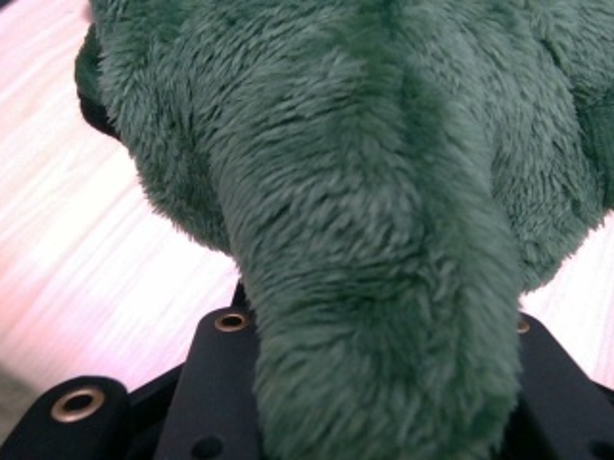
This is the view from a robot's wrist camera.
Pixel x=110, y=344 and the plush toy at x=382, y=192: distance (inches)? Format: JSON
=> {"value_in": 10.2}
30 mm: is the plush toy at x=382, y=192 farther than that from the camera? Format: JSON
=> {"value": true}
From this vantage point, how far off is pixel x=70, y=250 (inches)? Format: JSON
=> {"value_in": 11.6}
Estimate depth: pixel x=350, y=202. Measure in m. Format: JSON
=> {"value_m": 0.061}
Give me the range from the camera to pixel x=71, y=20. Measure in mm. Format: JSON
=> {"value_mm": 395}
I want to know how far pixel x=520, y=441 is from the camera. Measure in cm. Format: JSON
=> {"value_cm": 6.1}
